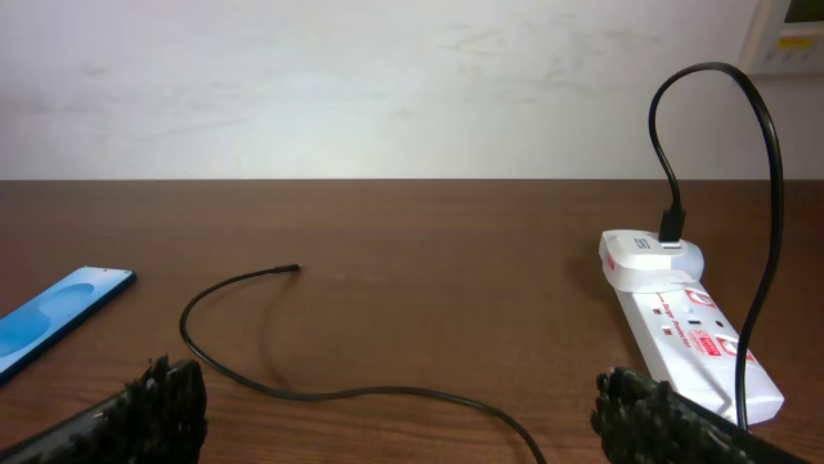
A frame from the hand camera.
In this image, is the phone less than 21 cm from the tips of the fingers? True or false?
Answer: false
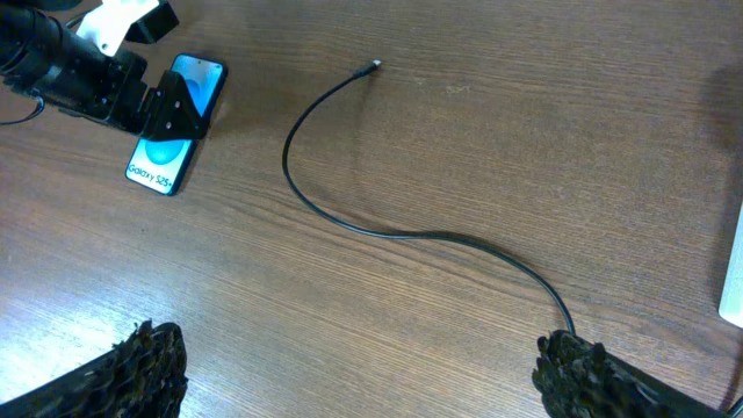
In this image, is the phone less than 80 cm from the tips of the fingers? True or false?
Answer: true
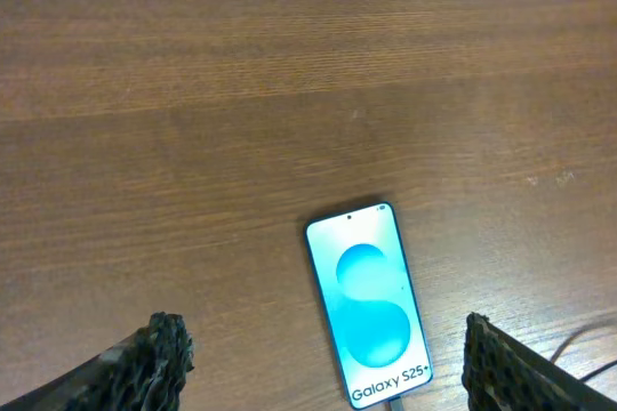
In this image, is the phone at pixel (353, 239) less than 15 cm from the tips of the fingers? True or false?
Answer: false
